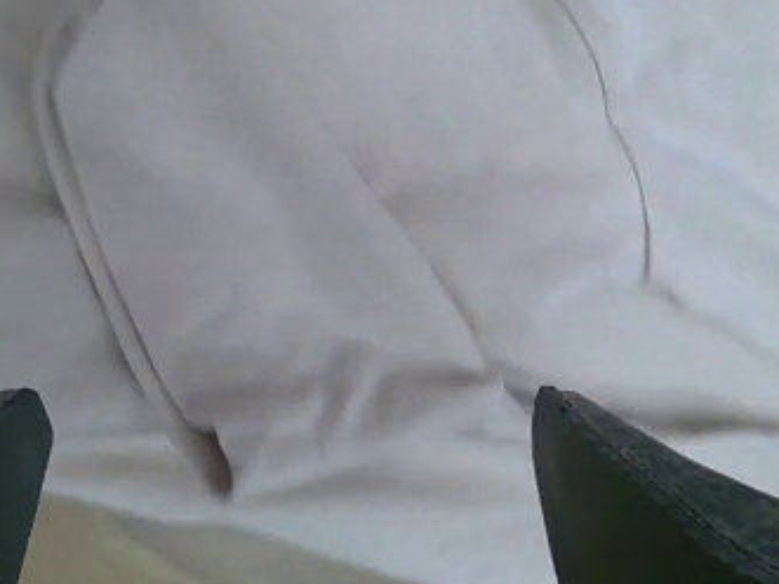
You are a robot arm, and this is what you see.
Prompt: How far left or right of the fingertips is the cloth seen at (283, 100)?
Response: For the cloth: 4 mm left.

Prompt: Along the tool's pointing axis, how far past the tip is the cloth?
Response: Close to 101 mm.

